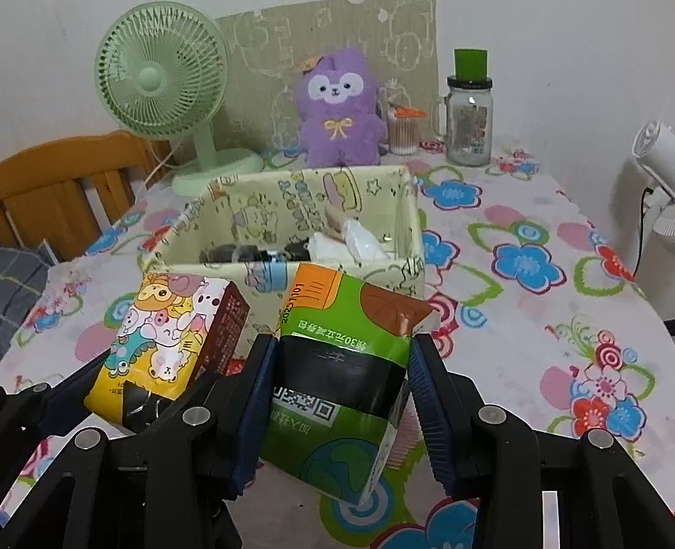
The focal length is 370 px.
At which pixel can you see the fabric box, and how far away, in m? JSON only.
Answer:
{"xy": [410, 223], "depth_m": 0.252}

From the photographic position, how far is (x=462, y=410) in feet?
0.263

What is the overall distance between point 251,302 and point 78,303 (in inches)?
11.51

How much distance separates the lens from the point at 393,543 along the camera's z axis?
17.1 centimetres

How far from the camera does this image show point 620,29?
1.506 feet

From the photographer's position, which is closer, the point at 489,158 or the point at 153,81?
the point at 153,81

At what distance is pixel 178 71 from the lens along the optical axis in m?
0.414

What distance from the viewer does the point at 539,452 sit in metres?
0.063

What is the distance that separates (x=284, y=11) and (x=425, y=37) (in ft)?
0.844

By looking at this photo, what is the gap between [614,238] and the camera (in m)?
0.751

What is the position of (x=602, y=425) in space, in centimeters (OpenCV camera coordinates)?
(18.5, 11.1, 19.9)

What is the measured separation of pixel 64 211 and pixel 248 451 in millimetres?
1032

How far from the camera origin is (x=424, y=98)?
0.622 meters

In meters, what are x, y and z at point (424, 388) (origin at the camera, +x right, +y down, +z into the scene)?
(0.023, 0.031, 0.096)

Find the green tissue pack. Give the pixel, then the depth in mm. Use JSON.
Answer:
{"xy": [343, 362], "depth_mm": 109}

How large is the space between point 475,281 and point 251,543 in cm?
28.8

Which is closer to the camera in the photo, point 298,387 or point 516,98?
point 298,387

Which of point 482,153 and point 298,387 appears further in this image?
point 482,153

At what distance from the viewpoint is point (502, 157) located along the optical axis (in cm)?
57.2
